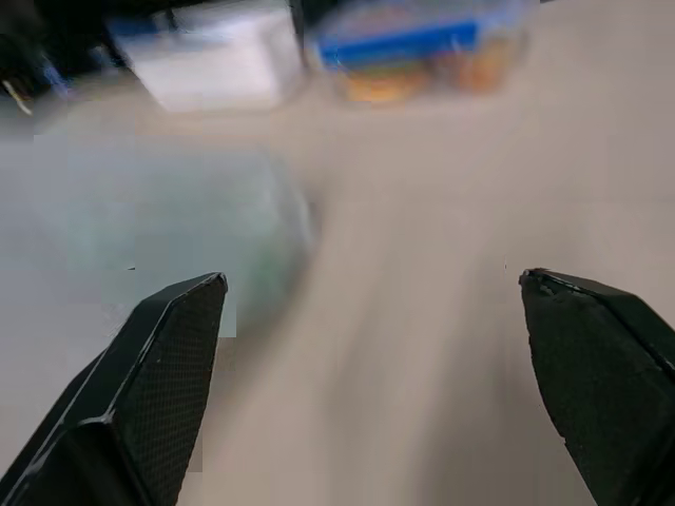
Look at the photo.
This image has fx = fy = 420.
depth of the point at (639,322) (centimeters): 6.7
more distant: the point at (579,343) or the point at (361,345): point at (361,345)
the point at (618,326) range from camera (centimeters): 6.8
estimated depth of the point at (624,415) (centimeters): 6.3
